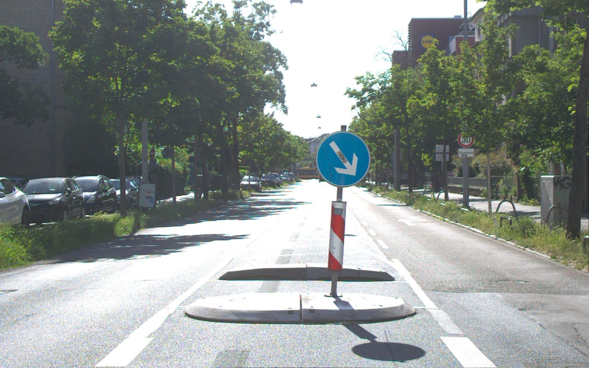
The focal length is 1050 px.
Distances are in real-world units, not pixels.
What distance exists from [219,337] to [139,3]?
24.4 meters

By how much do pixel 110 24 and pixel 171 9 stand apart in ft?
6.62

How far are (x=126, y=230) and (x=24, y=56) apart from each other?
32.5m

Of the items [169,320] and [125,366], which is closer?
[125,366]

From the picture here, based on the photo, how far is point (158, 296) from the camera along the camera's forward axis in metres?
13.4

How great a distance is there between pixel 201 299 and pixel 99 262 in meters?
7.44

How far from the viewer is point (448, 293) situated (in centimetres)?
1389

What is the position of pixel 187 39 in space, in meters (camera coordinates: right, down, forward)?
(-3.46, -4.61, 34.56)

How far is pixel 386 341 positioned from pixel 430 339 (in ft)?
1.38

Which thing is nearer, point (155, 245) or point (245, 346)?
point (245, 346)

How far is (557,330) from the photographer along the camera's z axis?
410 inches

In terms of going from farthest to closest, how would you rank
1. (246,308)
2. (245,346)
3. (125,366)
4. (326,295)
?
1. (326,295)
2. (246,308)
3. (245,346)
4. (125,366)

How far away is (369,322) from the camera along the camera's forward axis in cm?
1082

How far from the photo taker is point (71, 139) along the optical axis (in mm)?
67346

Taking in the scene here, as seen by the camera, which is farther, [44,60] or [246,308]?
[44,60]

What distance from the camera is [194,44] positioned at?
104 ft

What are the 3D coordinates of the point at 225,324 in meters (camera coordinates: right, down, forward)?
(-0.68, 1.46, 10.69)

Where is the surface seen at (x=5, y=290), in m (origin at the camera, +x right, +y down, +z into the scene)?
(-3.91, 1.49, 14.29)

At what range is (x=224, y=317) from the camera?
10.7 m

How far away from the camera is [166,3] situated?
31.7 metres

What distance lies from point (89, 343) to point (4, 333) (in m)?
0.94

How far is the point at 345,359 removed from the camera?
868cm

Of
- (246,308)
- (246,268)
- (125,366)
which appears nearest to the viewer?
(125,366)
